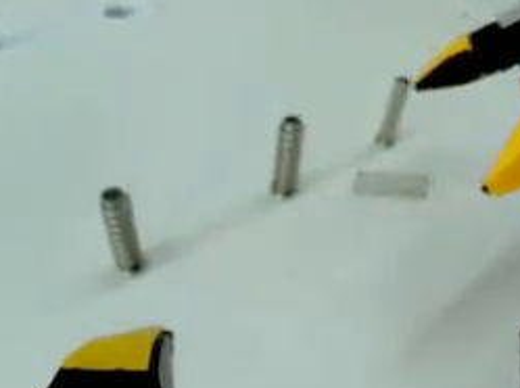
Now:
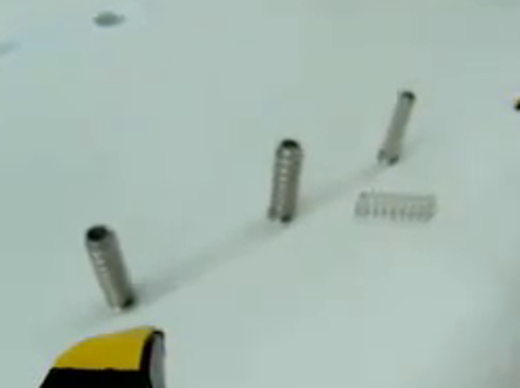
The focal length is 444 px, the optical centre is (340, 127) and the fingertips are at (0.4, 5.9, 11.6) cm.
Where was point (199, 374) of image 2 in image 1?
[208, 349]
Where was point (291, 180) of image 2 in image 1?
[293, 156]
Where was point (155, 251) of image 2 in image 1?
[164, 218]
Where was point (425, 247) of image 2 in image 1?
[420, 226]
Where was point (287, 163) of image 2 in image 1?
[289, 139]
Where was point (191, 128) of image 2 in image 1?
[197, 109]
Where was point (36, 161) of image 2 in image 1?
[48, 138]
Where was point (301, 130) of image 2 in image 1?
[302, 108]
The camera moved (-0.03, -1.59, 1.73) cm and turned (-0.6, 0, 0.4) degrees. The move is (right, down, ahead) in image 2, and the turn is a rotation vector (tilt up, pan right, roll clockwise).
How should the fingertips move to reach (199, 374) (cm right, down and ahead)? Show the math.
Same point in image 1: (208, 349)
Lens distortion: too large to triangulate
Estimated depth ~ 18.2 cm
Right of the camera ~ -6.8 cm
Down from the camera ~ 11.9 cm
Offset = (right, down, depth) - fingertips = (-6.8, 11.9, 18.2) - (0.4, 5.9, 11.6) = (-7.2, 6.0, 6.6) cm
Between the fingers? no
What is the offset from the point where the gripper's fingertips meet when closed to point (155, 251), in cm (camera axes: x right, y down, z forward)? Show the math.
Same point in image 1: (164, 218)
Lens distortion: too large to triangulate
Estimated depth ~ 23.2 cm
Right of the camera ~ -10.6 cm
Down from the camera ~ 7.1 cm
Offset = (right, down, depth) - fingertips = (-10.6, 7.1, 23.2) - (0.4, 5.9, 11.6) = (-11.0, 1.2, 11.6) cm
Between the fingers? no
